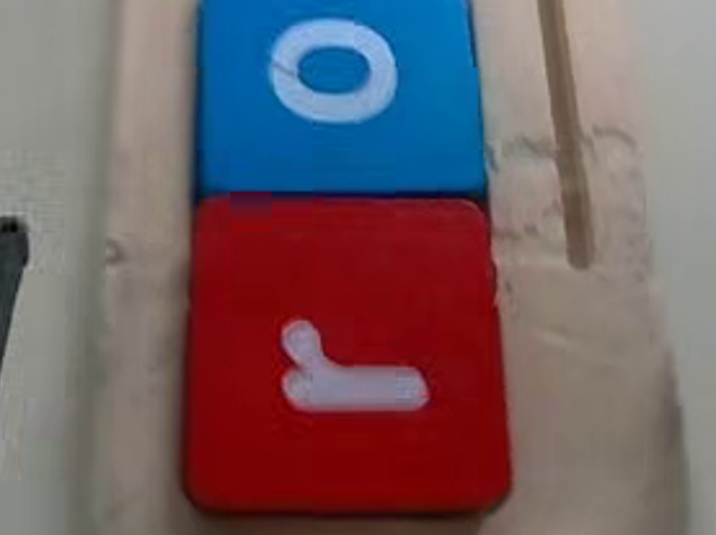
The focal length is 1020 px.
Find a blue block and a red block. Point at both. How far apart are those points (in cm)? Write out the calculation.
Blue block: pixel (339, 76), depth ~ 11.1 cm
Red block: pixel (345, 345), depth ~ 9.9 cm
Difference across the image ~ 2.7 cm
Depth difference = 11.1 - 9.9 = 1.2 cm
Total distance = sqrt(difference across the image**2 + depth difference**2) = sqrt(2.7**2 + 1.2**2) = 3.0 cm
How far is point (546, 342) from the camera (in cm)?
10.4
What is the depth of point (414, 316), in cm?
10.0
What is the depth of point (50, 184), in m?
0.116
